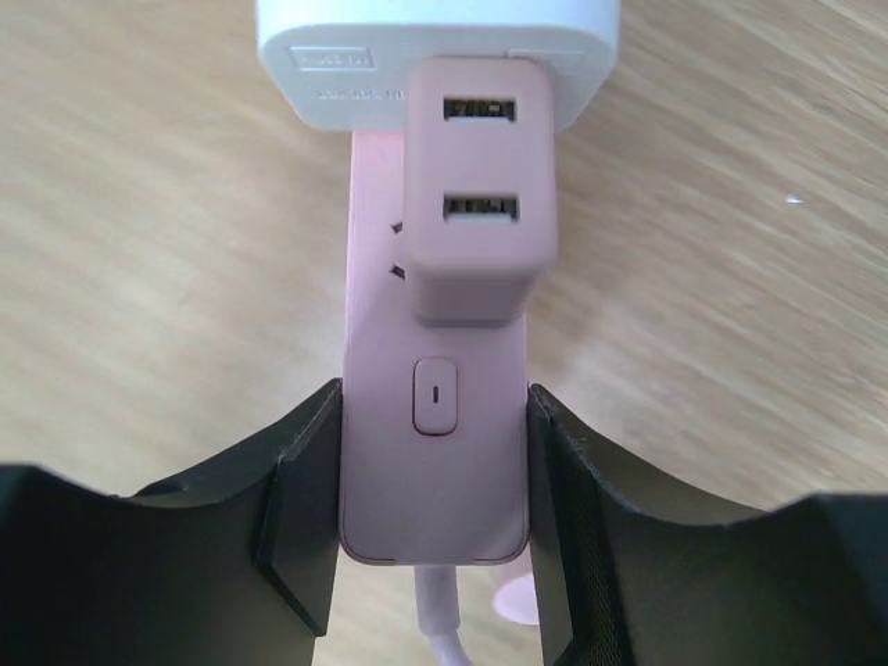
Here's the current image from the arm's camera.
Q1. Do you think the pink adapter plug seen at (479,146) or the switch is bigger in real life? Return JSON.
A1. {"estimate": "pink adapter plug"}

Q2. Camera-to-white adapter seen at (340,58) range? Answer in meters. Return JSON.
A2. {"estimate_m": 0.101}

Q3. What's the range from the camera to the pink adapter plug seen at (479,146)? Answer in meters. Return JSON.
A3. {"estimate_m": 0.099}

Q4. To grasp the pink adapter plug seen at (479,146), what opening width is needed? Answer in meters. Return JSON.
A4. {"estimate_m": 0.027}

